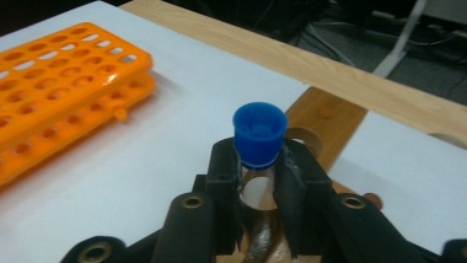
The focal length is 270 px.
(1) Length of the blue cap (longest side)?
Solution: 0.019 m.
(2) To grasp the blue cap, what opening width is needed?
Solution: 0.013 m.
